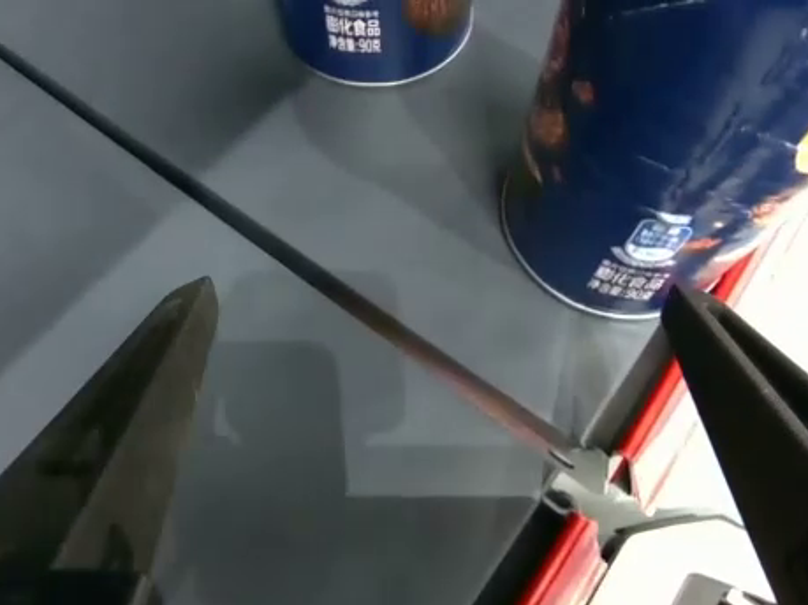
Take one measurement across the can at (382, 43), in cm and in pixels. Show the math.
Actual size ≈ 5.9 cm
Endpoints: (289, 43), (463, 43)
Size in the image = 463 - 289 = 174 px
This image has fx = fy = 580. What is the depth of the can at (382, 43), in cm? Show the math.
Distance = focal length * actual size / size in the image = 580 * 5.9 / 174 = 19.7 cm
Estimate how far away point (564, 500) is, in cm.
14.5
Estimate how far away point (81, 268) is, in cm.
17.1
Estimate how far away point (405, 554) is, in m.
0.140
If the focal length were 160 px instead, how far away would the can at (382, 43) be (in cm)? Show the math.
Distance = focal length * actual size / size in the image = 160 * 5.9 / 174 = 5.4 cm
